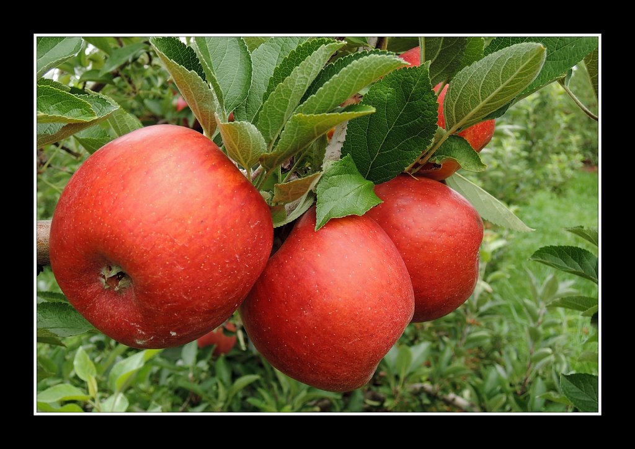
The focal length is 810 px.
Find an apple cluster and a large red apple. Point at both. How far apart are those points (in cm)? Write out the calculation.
Apple cluster: pixel (218, 258), depth ≈ 29.2 cm
Large red apple: pixel (159, 237), depth ≈ 28.5 cm
Offset in the image plane ≈ 2.1 cm
Depth offset = 29.2 - 28.5 = 0.7 cm
Distance = √(offset in the image plane² + depth offset²) = √(2.1² + 0.7²) = 2.2 cm
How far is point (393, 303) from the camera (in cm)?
31.8
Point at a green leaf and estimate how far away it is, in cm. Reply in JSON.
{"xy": [394, 125], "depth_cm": 31.9}
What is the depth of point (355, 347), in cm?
31.6
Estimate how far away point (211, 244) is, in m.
0.289
